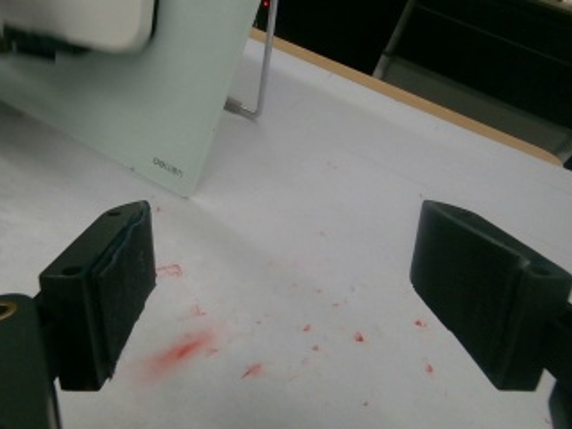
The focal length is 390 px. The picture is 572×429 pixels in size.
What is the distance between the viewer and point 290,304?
8.05 inches

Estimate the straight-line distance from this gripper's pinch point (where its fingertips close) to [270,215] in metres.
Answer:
0.138

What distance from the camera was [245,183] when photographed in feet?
0.876

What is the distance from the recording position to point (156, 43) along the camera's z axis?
0.703 feet

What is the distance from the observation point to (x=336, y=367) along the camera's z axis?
18.5cm

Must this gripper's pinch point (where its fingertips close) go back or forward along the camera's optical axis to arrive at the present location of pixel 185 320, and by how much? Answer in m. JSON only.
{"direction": "forward", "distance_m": 0.067}

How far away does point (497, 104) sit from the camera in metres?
1.530

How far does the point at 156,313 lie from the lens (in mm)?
178

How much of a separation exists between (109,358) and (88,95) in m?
0.215

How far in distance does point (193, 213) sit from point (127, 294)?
0.505ft

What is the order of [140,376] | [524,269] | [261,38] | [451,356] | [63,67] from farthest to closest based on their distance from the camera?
[261,38] > [63,67] > [451,356] > [140,376] > [524,269]

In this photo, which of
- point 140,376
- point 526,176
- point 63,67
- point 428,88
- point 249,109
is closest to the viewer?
point 140,376

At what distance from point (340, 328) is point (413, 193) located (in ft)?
0.498

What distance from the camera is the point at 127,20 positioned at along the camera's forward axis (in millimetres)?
199

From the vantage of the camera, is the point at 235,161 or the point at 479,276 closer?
the point at 479,276

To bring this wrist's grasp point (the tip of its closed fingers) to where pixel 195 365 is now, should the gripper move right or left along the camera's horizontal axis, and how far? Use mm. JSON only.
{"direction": "left", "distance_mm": 39}

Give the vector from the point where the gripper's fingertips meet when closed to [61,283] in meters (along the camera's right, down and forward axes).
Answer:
(-0.038, 0.005, -0.049)

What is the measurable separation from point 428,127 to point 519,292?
1.213 feet

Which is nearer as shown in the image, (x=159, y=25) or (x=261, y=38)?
(x=159, y=25)

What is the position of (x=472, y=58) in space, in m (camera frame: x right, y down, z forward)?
(0.687, -0.579, 1.493)

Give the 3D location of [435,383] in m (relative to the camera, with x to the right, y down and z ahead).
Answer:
(0.072, 0.082, 0.195)

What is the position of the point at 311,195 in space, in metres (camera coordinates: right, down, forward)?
(0.018, -0.013, 0.277)

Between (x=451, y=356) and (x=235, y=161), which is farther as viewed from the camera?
(x=235, y=161)

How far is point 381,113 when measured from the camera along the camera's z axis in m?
0.409

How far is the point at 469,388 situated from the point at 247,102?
268 millimetres

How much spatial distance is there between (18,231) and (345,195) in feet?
0.681

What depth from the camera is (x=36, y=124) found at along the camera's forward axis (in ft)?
0.823
